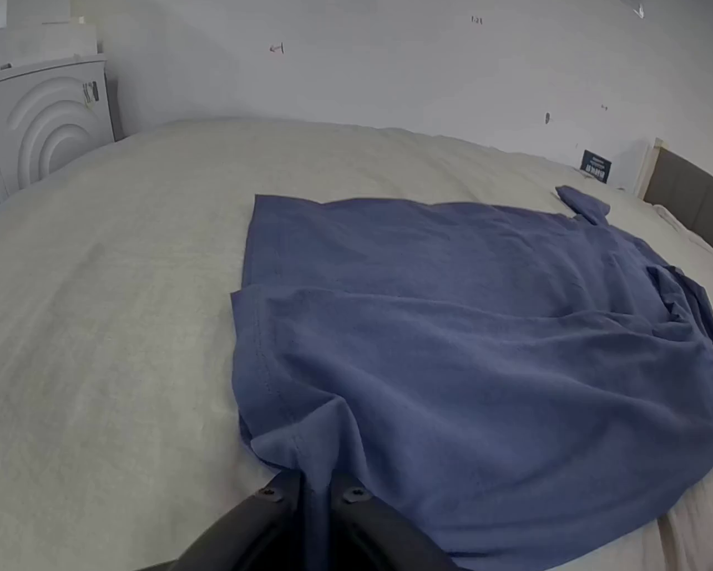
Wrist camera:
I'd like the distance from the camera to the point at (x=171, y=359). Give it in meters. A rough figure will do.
Depth: 0.14 meters.
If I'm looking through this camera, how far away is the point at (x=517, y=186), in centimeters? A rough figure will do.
51 centimeters or so.
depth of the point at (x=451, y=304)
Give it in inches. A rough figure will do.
That's 7 inches.
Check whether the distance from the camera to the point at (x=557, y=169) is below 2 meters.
yes
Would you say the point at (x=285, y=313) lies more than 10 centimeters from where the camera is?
yes
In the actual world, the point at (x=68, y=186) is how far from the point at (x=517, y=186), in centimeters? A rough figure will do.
Just about 77 centimeters.
